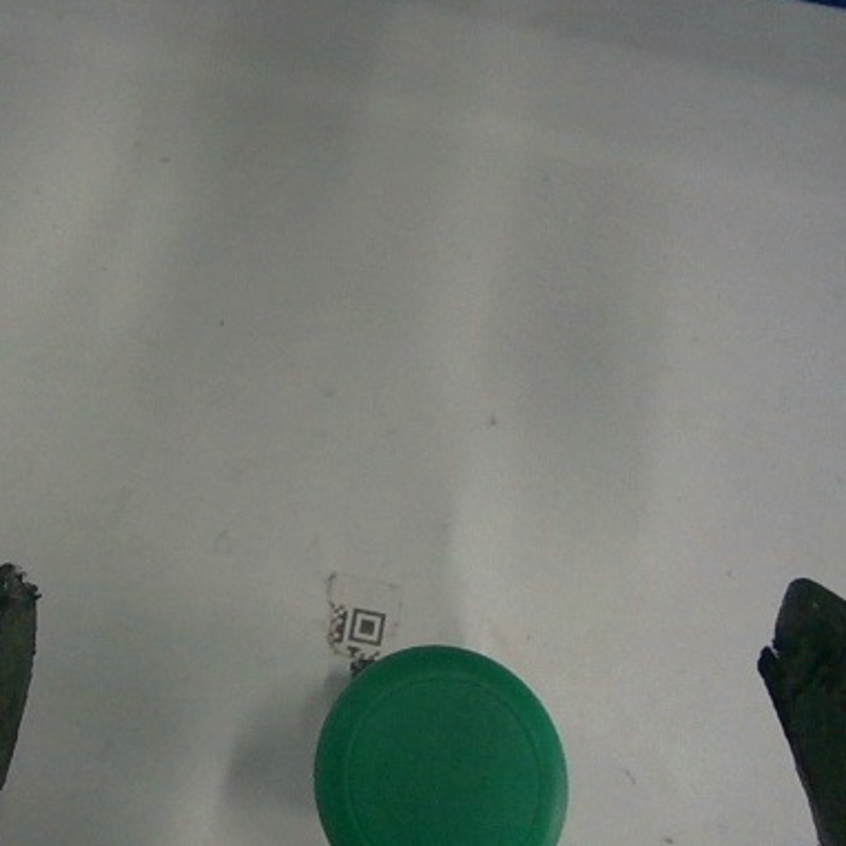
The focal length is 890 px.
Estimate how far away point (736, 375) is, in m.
0.236
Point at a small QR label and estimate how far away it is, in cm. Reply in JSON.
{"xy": [364, 623], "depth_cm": 21.1}
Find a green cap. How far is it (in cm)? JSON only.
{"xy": [441, 774], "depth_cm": 13.0}
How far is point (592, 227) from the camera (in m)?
0.252
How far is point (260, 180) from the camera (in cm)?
25.6
